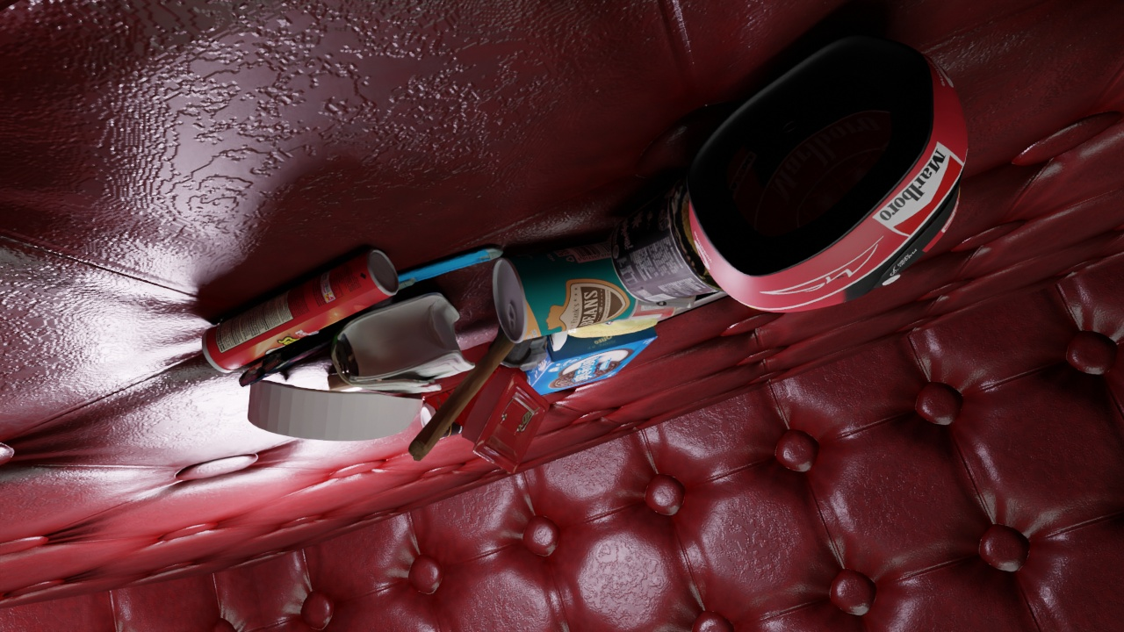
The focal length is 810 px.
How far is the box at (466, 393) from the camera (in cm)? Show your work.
Edges: (408, 447), (543, 337)
Actual size ≈ 25.3 cm
Size in the image = √((543 − 408)² + (447 − 337)²) = 174 px
Depth = focal length × actual size ÷ size in the image = 810 × 25.3 ÷ 174 = 117.8 cm
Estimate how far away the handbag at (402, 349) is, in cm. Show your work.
Edges: (332, 364), (473, 364)
Actual size ≈ 17.0 cm
Size in the image = 473 − 332 = 141 px
Depth = focal length × actual size ÷ size in the image = 810 × 17.0 ÷ 141 = 97.7 cm
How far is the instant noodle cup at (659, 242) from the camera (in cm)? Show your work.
Edges: (680, 180), (717, 292)
Actual size ≈ 13.1 cm
Size in the image = √((717 − 680)² + (292 − 180)²) = 118 px
Depth = focal length × actual size ÷ size in the image = 810 × 13.1 ÷ 118 = 89.9 cm
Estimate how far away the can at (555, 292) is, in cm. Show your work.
Edges: (494, 303), (618, 274)
Actual size ≈ 15.0 cm
Size in the image = √((618 − 494)² + (303 − 274)²) = 127 px
Depth = focal length × actual size ÷ size in the image = 810 × 15.0 ÷ 127 = 95.7 cm
